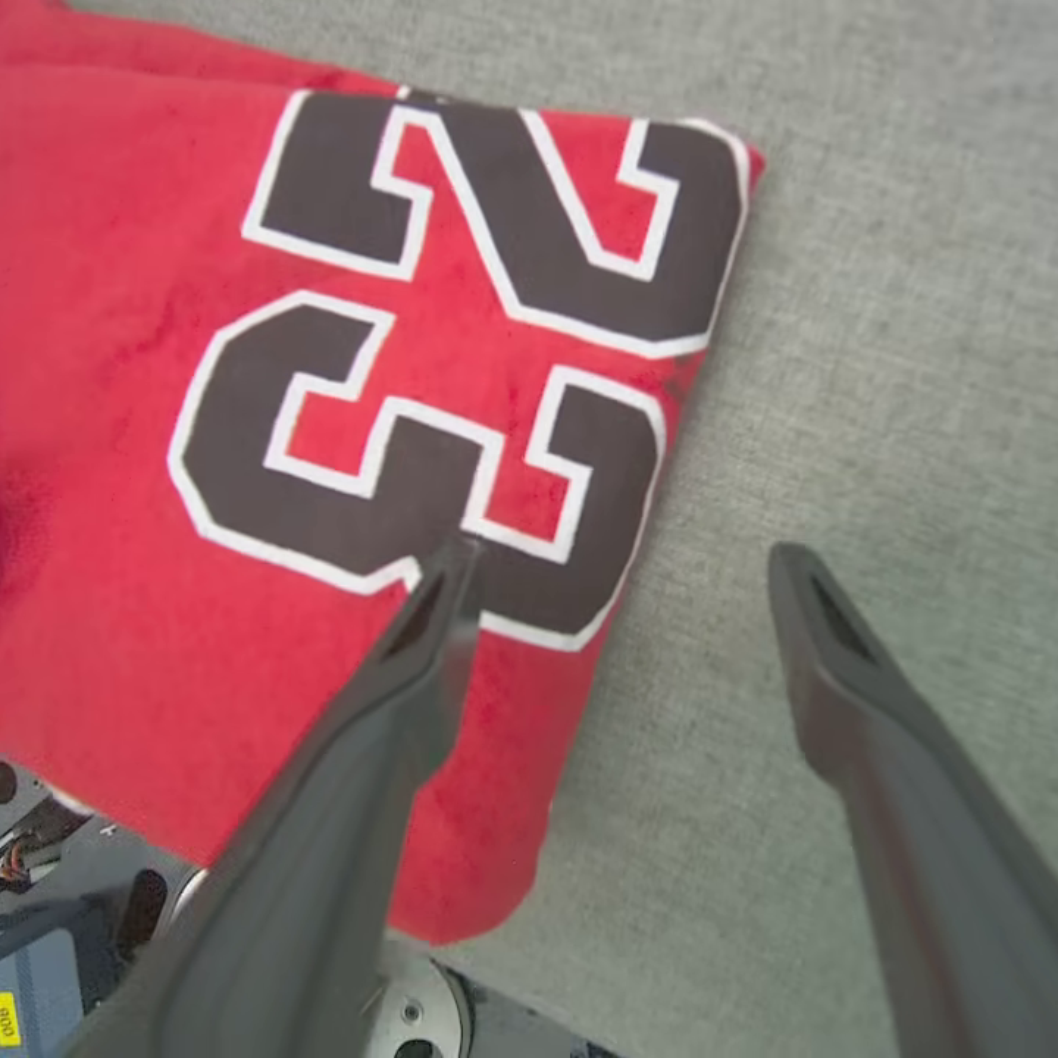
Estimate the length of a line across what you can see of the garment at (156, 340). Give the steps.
Actual size ≈ 14.6 cm
Edge pixels: (19, 758), (253, 50)
Apparent size = √((253 - 19)² + (758 - 50)²) = 746 px
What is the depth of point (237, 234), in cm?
12.5
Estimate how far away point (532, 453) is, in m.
0.12
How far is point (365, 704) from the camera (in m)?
0.08
